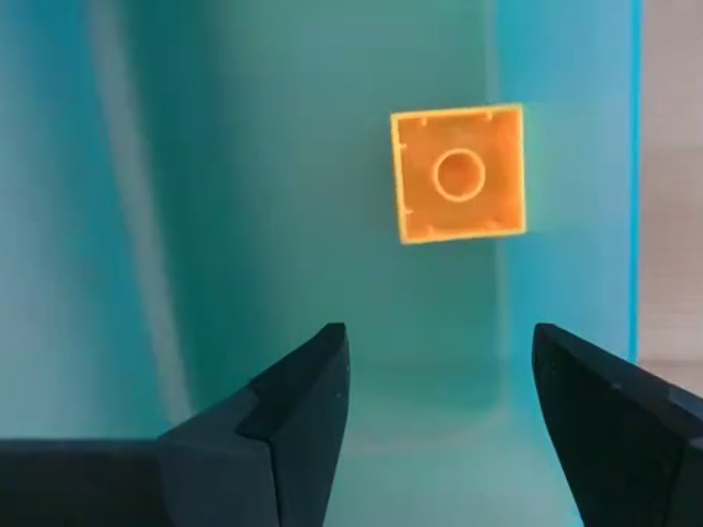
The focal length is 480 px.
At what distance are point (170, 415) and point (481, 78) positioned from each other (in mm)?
160

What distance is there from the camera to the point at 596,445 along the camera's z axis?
7.5 centimetres

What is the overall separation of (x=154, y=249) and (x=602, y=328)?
0.504 ft

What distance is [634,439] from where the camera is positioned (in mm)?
64

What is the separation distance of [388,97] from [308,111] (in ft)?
0.09

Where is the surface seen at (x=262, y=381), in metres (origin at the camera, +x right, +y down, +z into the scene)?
(-0.014, 0.019, 0.078)

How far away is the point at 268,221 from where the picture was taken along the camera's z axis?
0.16 m

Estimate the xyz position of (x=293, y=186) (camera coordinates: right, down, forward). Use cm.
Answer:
(-1.9, -2.5, 15.9)

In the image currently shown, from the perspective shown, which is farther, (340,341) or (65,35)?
(65,35)

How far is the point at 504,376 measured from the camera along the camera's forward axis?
0.15m

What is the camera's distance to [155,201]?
0.562 feet

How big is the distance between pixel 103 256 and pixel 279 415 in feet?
0.45

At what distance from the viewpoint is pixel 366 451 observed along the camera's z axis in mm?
174

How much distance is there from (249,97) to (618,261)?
0.413ft

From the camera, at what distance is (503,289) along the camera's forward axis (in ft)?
0.48

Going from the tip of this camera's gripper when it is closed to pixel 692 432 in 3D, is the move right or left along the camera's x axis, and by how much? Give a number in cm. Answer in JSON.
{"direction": "right", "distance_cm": 2.4}

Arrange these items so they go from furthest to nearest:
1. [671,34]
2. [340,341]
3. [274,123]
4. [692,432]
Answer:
[274,123]
[671,34]
[340,341]
[692,432]

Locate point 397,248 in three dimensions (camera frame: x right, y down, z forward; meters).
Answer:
(0.015, -0.005, 0.154)

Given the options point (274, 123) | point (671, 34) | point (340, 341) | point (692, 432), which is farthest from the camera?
point (274, 123)

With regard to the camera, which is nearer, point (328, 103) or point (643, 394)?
point (643, 394)

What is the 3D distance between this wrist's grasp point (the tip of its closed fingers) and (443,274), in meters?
0.05

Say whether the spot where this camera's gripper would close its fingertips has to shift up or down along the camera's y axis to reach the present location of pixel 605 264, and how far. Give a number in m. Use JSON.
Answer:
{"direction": "up", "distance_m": 0.020}

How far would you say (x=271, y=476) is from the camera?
6.5 centimetres

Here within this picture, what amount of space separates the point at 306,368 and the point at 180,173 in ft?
0.36

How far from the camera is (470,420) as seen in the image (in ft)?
0.52

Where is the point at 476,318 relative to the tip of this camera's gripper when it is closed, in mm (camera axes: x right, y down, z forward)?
(20, -2, 43)

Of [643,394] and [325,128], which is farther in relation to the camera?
[325,128]
